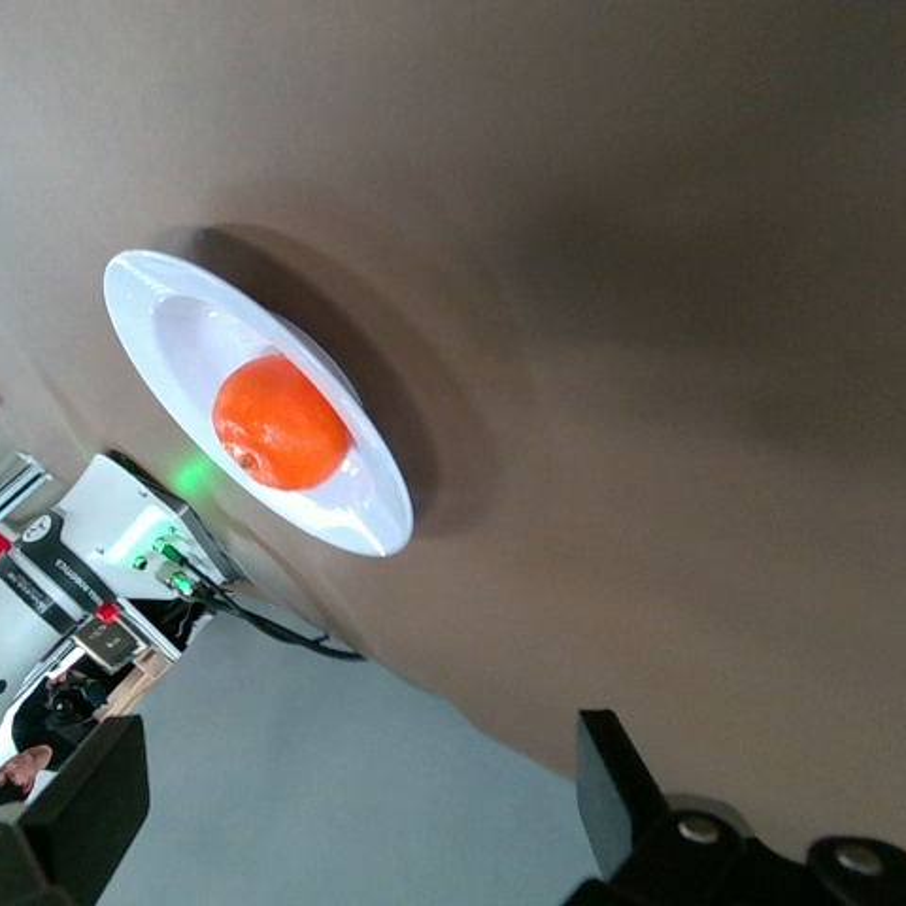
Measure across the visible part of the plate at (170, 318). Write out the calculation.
True size ≈ 21.2 cm
Edge pixels: (112, 259), (408, 536)
Size in pixels = √((408 − 112)² + (536 − 259)²) = 405 px
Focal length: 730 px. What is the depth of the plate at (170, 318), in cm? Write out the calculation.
Depth = focal length × true size / size in pixels = 730 × 21.2 / 405 = 38.2 cm
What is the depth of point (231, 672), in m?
0.869
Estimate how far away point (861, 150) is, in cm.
16.4
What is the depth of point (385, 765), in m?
0.735
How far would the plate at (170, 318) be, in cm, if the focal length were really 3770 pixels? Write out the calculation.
Depth = focal length × true size / size in pixels = 3770 × 21.2 / 405 = 197.3 cm
